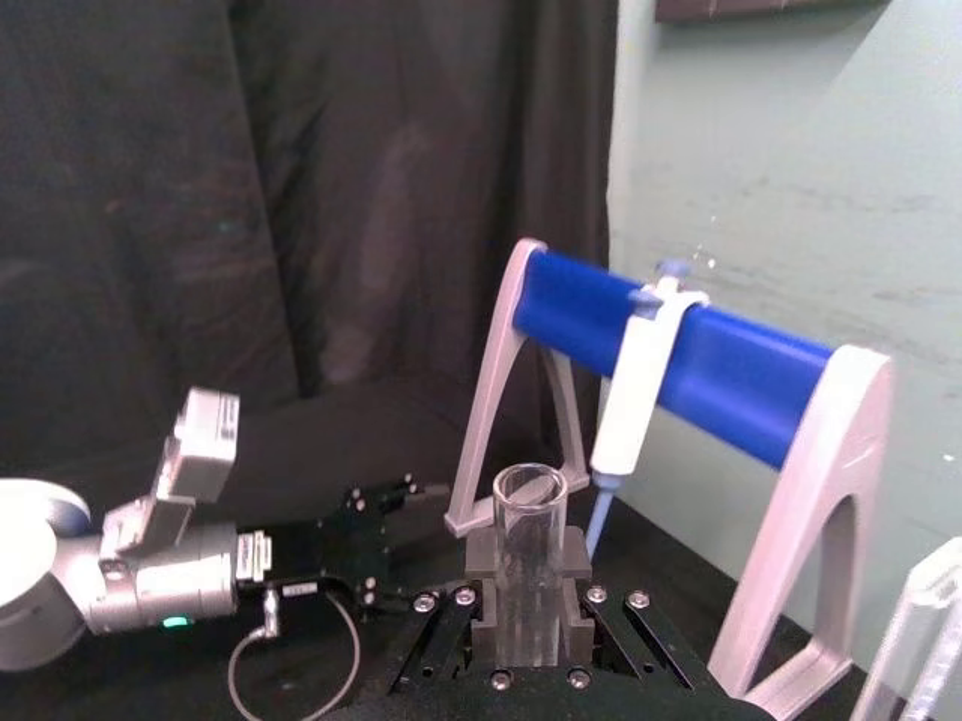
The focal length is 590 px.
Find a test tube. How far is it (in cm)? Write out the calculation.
Position in the image: (529, 488)
Edges: (495, 564), (561, 564)
Size in pixels = 561 - 495 = 66 px
Real size ~ 1.6 cm
Depth = focal length * real size / size in pixels = 590 * 1.6 / 66 = 14.3 cm
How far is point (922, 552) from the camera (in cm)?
65.7
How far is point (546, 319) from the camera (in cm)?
47.5
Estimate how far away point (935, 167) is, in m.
0.568
